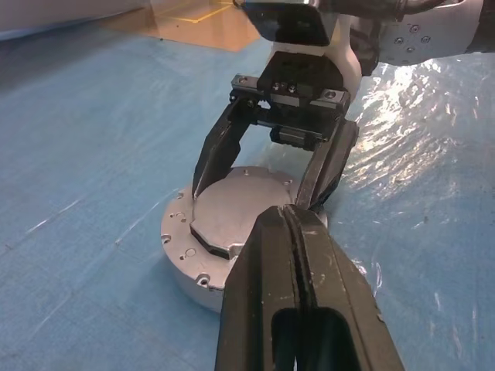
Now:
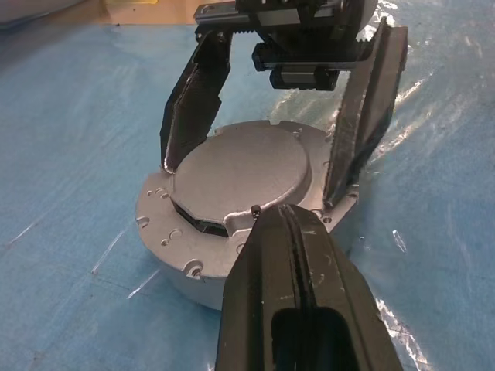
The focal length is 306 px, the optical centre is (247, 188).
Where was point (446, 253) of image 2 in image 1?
[365, 273]
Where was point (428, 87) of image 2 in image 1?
[399, 144]
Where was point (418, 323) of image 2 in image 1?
hidden
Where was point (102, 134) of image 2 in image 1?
[136, 139]
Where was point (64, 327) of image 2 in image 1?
[93, 276]
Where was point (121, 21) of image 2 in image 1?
[165, 36]
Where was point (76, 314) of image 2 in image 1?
[102, 270]
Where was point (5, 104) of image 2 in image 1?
[62, 98]
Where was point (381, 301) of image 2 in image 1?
hidden
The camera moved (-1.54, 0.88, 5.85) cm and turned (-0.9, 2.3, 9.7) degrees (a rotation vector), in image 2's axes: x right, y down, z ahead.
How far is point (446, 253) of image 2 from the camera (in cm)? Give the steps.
In image 1: (365, 273)
Lens distortion: small
Corrected for the turn = (365, 273) rotated by (0.9, -2.3, -9.7) degrees = (363, 247)
Parallax in x = 363 − 446 = -83 px
Pixels from centre = 363 − 247 = 116 px
Depth = (focal length × move right − pixels from centre × move ahead) ÷ parallax = (306 × (-1.54) − 116 × 5.85) ÷ (-83) = (-471.24 − 678.6) ÷ (-83) = -1149.84 ÷ (-83) = 13.9 cm
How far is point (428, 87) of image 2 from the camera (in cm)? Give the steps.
In image 1: (399, 144)
Lens distortion: small
Corrected for the turn = (399, 144) rotated by (0.9, -2.3, -9.7) degrees = (375, 116)
Parallax in x = 375 − 428 = -53 px
Pixels from centre = 375 − 247 = 128 px
Depth = (focal length × move right − pixels from centre × move ahead) ÷ parallax = (306 × (-1.54) − 128 × 5.85) ÷ (-53) = (-471.24 − 748.8) ÷ (-53) = -1220.04 ÷ (-53) = 23.0 cm
